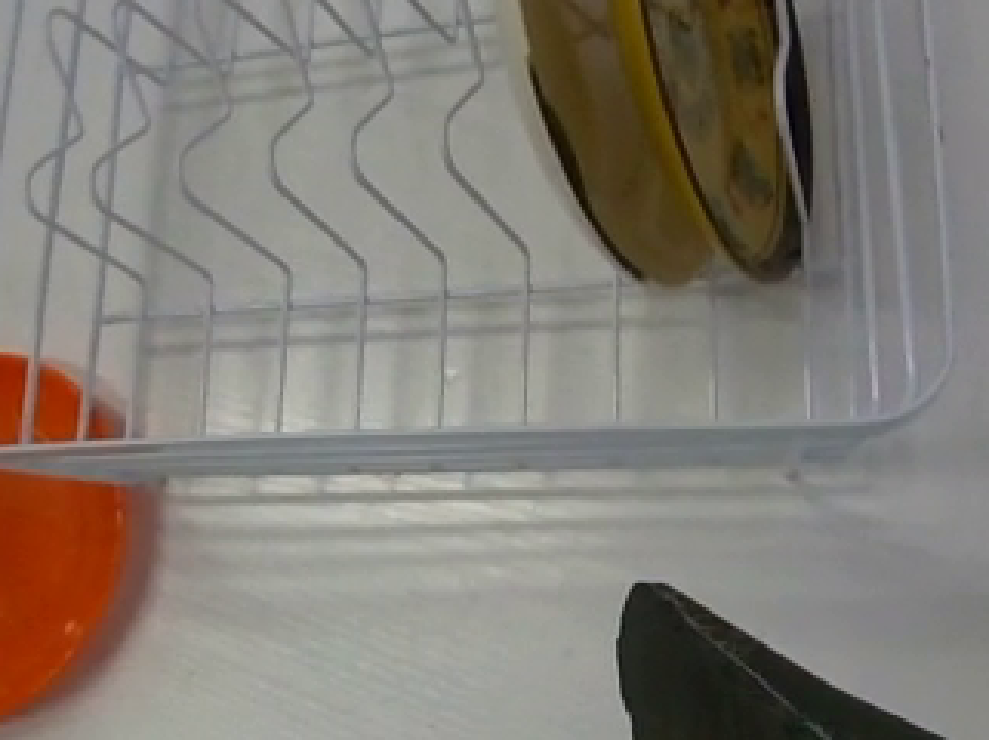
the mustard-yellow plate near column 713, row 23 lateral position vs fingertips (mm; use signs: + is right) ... 111
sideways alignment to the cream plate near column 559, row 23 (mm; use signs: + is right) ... 61
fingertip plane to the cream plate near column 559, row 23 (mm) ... 207
